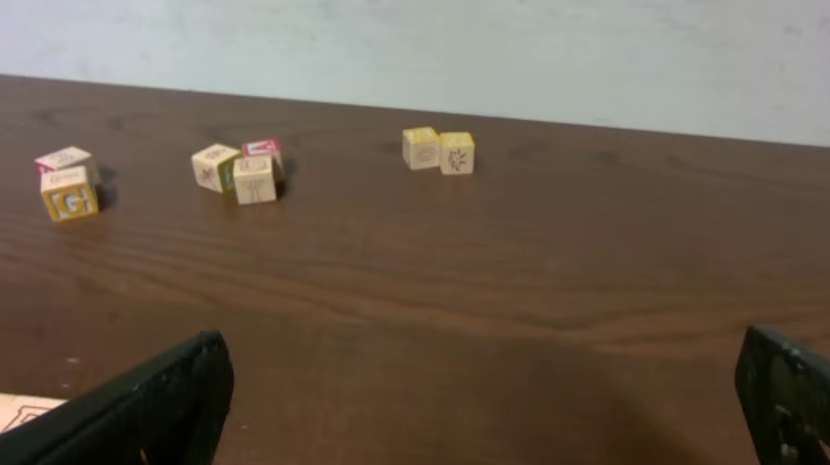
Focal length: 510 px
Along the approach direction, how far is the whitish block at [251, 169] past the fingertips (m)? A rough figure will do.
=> Around 0.31 m forward.
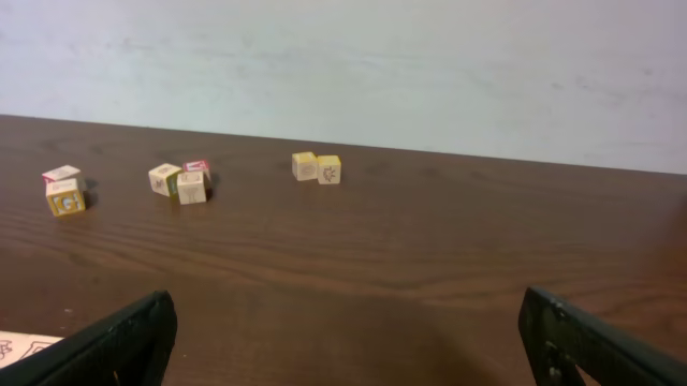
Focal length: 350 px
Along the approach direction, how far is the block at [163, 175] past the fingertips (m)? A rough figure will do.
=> Around 0.32 m forward.
